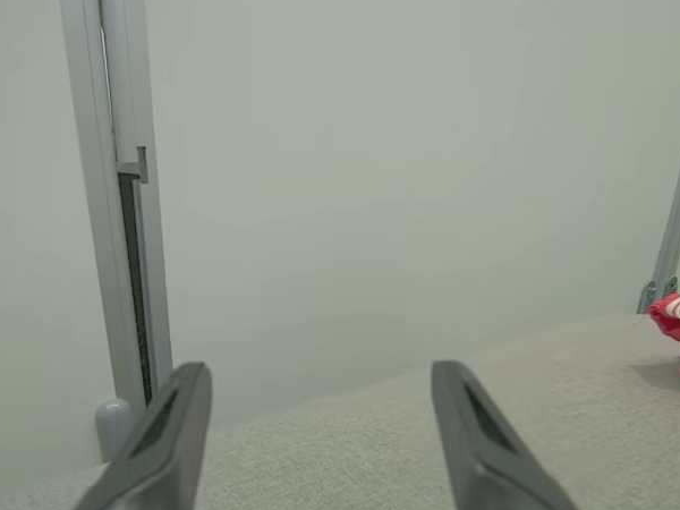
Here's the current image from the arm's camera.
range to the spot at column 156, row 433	8.0 centimetres
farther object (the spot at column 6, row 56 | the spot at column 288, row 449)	the spot at column 6, row 56
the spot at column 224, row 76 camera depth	58.8 centimetres
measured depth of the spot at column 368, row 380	79.0 centimetres
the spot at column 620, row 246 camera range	105.0 centimetres
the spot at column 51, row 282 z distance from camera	53.9 centimetres
